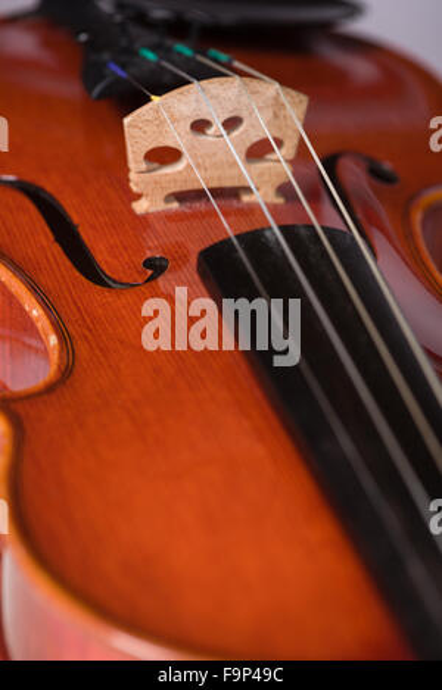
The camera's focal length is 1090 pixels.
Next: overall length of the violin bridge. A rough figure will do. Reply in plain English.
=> 5 cm, roughly.
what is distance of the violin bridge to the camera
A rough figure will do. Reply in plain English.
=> Around 28 cm.
